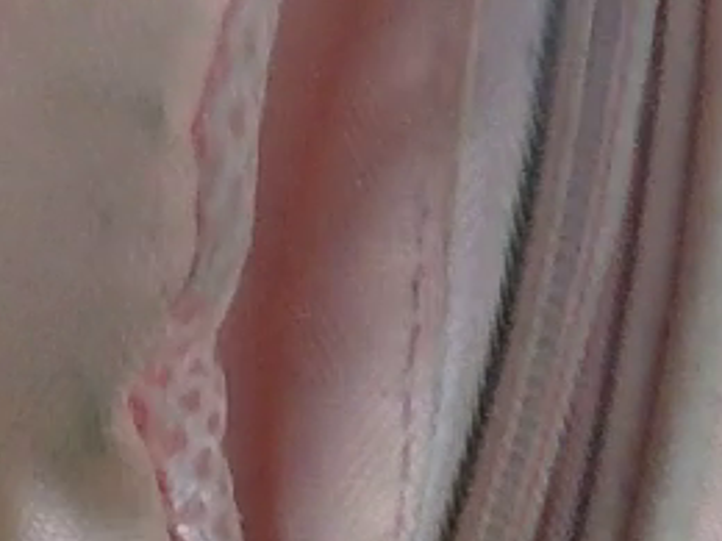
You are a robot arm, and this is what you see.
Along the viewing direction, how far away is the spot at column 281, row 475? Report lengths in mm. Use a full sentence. The photo places the spot at column 281, row 475 at a depth of 92 mm.
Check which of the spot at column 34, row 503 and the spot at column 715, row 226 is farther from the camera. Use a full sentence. For the spot at column 34, row 503 versus the spot at column 715, row 226, the deeper object is the spot at column 715, row 226.
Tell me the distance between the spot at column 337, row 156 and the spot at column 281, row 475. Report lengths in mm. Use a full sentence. The spot at column 337, row 156 and the spot at column 281, row 475 are 31 mm apart.
